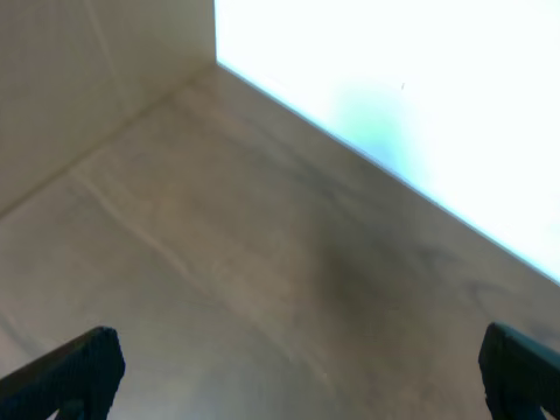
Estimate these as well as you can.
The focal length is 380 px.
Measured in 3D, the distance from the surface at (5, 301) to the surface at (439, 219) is 25.5 inches.
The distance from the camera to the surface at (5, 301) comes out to 19.6 inches.
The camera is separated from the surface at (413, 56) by 19.4 inches.
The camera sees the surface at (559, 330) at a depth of 21.8 inches.
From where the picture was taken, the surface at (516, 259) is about 23.8 inches away.
